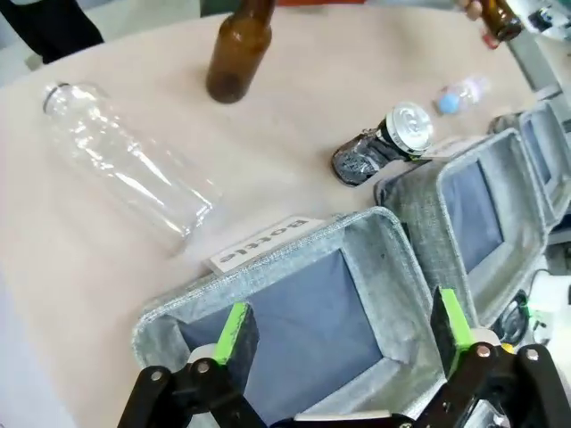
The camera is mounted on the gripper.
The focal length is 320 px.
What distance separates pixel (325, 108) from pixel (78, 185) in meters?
Roughly 0.326 m in a straight line.
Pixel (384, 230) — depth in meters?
0.342 m from the camera.
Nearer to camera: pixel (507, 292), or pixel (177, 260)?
The nearer one is pixel (177, 260).
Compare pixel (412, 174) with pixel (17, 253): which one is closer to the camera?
It's pixel (17, 253).
